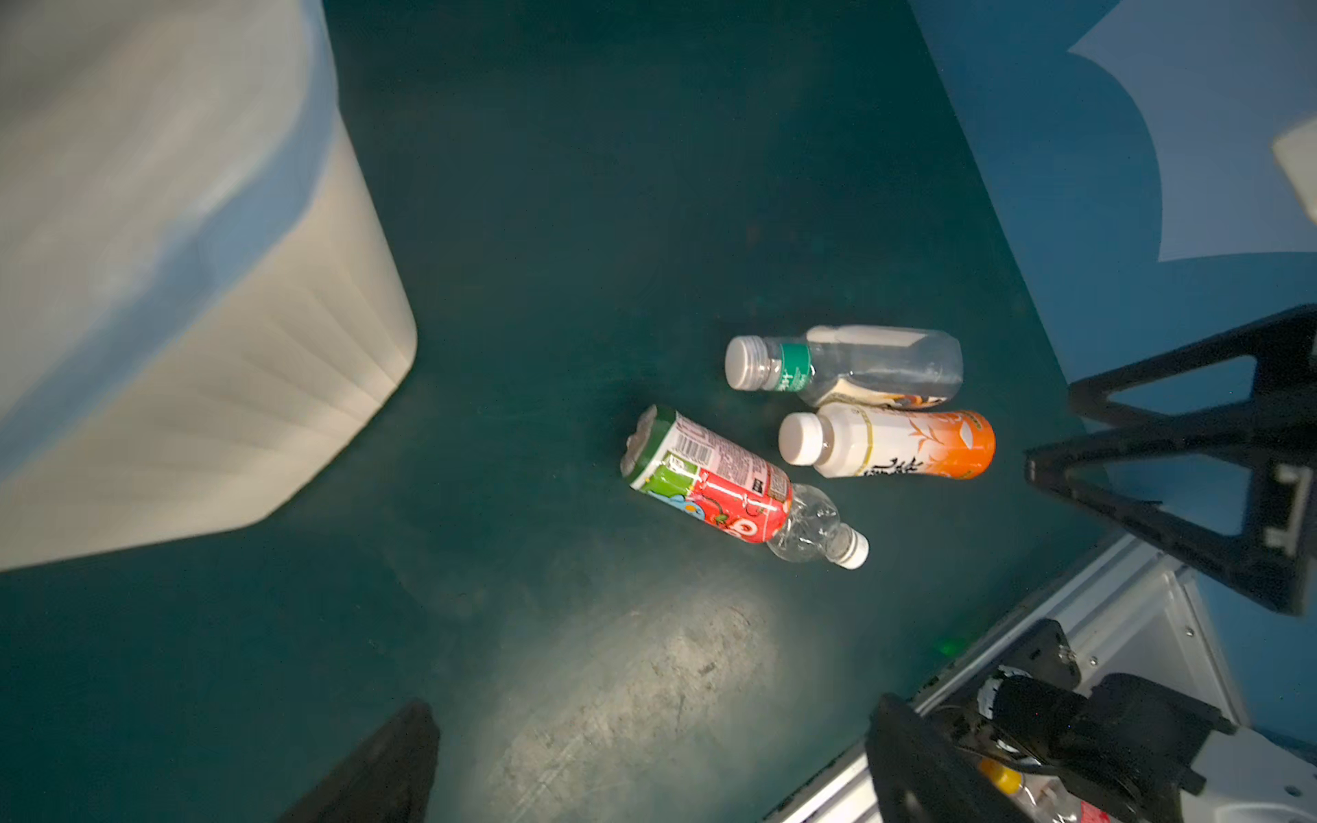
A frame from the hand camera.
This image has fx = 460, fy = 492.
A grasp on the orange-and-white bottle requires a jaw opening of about 5 centimetres.
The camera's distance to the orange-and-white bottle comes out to 37 centimetres.
